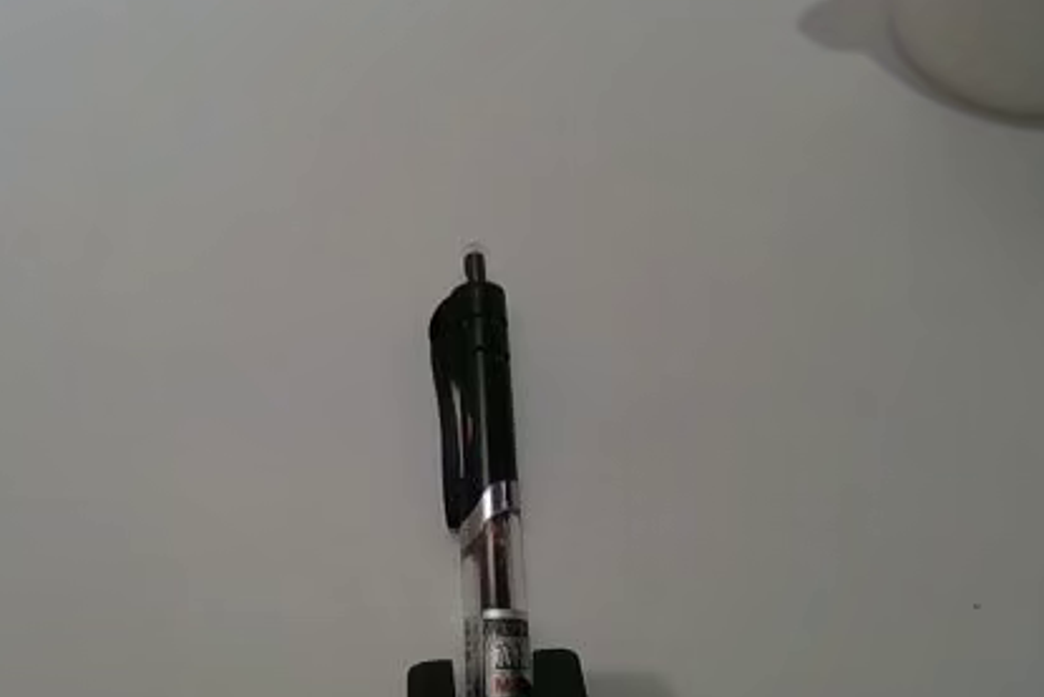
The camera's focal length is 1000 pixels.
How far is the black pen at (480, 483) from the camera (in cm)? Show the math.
Physical size ≈ 1.4 cm
Opposite edges: (444, 486), (517, 481)
Apparent size = √((517 - 444)² + (486 - 481)²) = 73 px
Distance from the camera = focal length × physical size / apparent size = 1000 × 1.4 / 73 = 19.2 cm
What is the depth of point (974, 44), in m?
0.207
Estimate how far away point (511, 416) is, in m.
0.196
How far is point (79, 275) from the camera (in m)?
0.214
